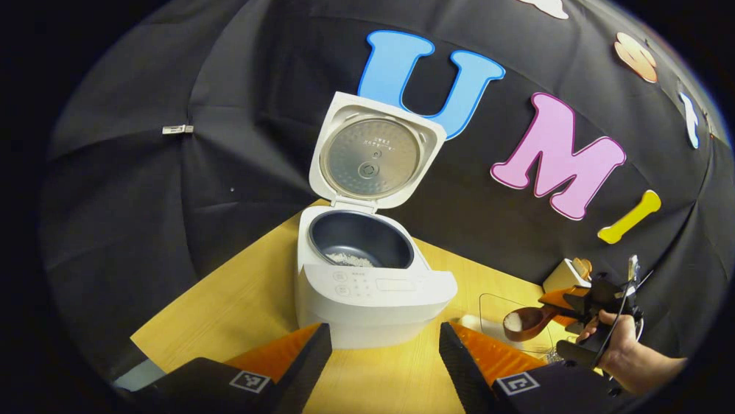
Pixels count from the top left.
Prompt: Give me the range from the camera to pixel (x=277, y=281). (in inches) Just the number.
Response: 17.3

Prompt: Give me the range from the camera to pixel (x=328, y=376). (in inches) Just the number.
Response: 10.7

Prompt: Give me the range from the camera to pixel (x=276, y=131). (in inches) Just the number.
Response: 25.5

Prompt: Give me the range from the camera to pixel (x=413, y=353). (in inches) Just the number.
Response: 14.0

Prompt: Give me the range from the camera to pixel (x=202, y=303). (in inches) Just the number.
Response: 12.5

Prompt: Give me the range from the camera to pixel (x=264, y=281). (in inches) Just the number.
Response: 16.8

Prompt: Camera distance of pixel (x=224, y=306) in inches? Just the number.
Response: 13.1

